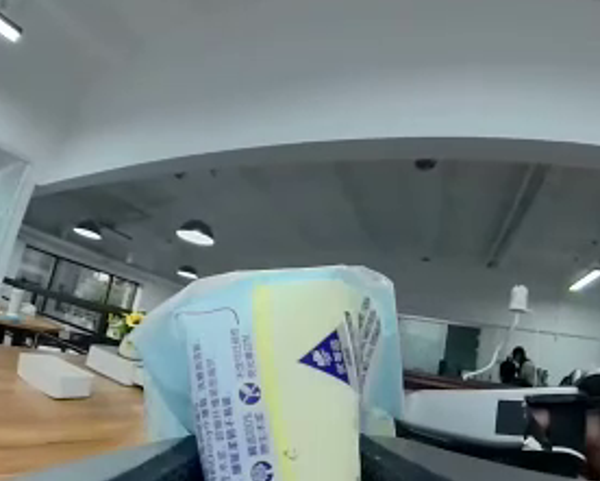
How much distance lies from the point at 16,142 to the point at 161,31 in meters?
2.094

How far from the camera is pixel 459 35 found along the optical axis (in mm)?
1874

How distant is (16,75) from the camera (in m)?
2.856

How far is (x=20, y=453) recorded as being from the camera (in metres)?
0.333

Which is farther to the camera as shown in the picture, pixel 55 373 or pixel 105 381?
pixel 105 381

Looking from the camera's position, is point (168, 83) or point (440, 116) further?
point (168, 83)

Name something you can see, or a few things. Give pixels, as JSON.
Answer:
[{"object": "packet", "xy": [285, 377]}]

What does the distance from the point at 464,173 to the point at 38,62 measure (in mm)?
5454

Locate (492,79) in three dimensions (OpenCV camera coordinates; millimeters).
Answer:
(1097, -934, 1692)

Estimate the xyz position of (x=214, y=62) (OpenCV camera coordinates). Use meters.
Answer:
(-0.718, -1.565, 2.665)

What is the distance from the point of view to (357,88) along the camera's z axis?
6.523 ft

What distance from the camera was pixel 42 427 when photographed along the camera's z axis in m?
0.446

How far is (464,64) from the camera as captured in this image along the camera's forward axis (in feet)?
5.873

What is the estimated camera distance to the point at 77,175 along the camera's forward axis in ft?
9.622

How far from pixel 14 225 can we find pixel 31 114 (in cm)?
134.4

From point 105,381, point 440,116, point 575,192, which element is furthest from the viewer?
point 575,192

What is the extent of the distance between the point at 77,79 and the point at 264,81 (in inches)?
112.12

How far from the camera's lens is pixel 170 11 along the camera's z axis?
281.3 cm
